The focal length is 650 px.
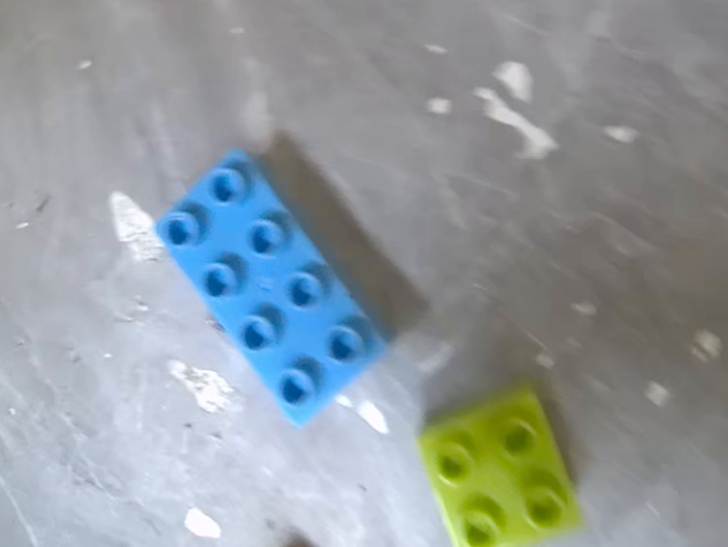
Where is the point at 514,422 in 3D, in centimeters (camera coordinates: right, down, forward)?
(3.7, 3.4, 16.0)

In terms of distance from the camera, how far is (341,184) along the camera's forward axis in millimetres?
184

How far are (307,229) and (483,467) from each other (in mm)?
77

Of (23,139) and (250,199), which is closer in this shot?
(250,199)

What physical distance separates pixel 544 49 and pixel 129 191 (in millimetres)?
127

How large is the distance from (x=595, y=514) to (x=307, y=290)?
0.095 m

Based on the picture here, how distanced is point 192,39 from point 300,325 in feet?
0.289

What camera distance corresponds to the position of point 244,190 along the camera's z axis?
167 mm

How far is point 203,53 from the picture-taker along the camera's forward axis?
0.189 metres

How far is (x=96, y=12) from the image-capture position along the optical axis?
0.636ft

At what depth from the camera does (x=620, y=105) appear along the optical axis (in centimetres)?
17.2

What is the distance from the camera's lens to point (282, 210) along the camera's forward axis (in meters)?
0.167

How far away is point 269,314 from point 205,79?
71 mm

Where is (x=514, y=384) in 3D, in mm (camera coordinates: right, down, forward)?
(41, 28, 179)

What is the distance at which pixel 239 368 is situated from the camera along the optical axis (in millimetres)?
191

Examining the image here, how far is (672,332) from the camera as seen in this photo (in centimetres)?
17.2

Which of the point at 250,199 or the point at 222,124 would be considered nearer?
the point at 250,199

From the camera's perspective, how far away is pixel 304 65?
0.185 m

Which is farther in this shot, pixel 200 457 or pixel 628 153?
pixel 200 457

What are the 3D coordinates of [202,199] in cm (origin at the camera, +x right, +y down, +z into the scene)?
(-4.3, -1.8, 16.9)

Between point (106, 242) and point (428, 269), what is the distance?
9.8cm
